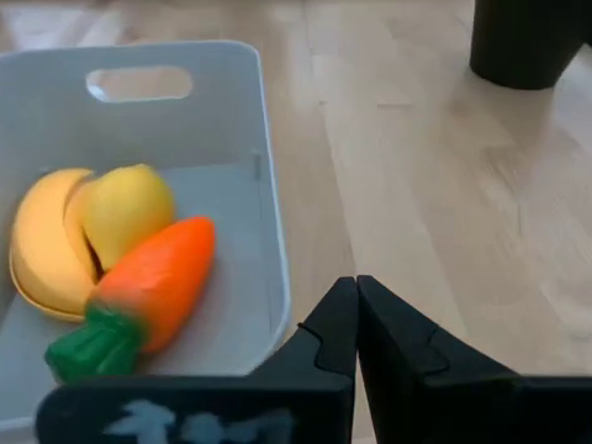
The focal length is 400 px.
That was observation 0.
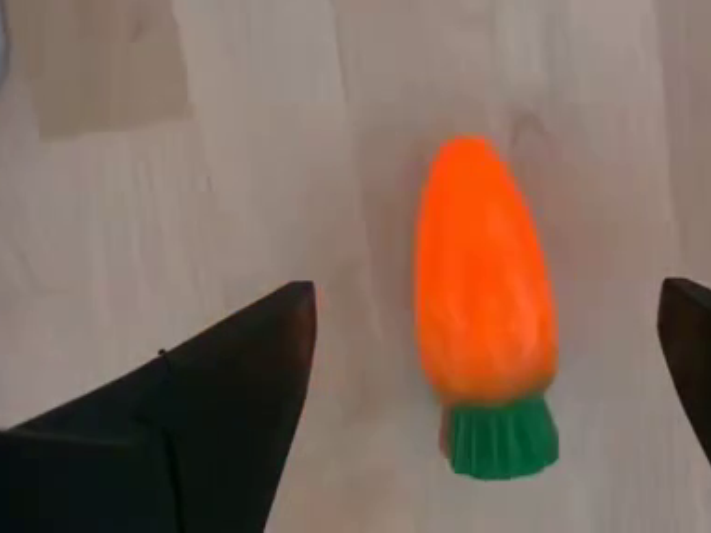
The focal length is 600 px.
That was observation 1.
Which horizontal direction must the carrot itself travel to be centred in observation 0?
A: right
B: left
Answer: A: right
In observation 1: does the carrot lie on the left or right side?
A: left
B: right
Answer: B: right
